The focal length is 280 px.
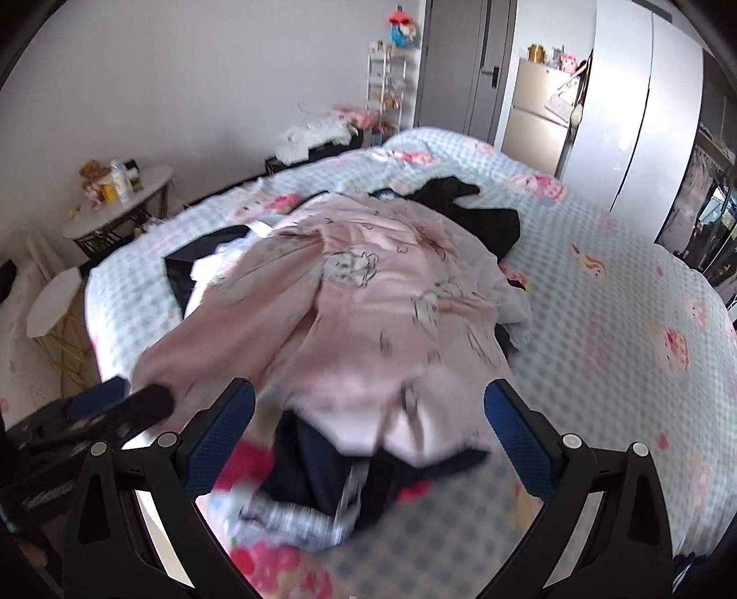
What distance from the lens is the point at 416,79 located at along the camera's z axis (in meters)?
2.055

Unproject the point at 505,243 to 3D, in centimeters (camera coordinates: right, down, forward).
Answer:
(29.7, -12.3, 54.0)

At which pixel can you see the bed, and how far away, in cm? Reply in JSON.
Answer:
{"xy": [599, 323], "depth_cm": 41.5}

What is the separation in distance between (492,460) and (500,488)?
35mm

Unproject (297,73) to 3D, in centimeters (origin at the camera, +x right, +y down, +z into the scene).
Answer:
(-46.6, -158.3, 145.6)

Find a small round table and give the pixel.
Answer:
(115, 208)

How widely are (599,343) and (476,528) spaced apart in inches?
15.62

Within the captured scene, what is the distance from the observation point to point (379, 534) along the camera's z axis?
0.195 m

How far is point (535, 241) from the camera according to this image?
0.576 m

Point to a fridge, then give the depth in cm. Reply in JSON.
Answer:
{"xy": [539, 120], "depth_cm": 135.7}

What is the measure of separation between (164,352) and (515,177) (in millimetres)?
985

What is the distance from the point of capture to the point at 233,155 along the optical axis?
60.39 inches

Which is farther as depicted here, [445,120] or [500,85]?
[445,120]

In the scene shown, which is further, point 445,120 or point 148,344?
point 445,120

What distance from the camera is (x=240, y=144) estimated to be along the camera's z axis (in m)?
1.521

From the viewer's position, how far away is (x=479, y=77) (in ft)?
5.662

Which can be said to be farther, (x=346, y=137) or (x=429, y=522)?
(x=346, y=137)

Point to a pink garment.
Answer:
(369, 300)

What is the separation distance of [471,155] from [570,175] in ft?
3.657

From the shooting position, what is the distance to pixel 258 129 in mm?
1547

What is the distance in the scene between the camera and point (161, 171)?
97.3 cm

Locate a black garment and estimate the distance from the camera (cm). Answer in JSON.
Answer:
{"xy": [484, 217], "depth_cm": 56.9}
